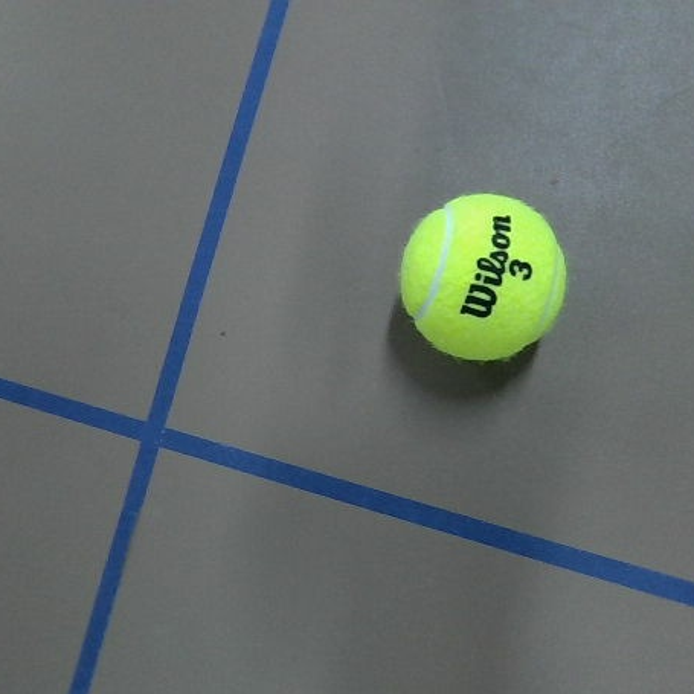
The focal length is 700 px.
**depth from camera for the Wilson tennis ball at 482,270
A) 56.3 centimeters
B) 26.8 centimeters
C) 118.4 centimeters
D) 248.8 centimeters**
B) 26.8 centimeters

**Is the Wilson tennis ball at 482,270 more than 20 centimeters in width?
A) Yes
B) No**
B) No

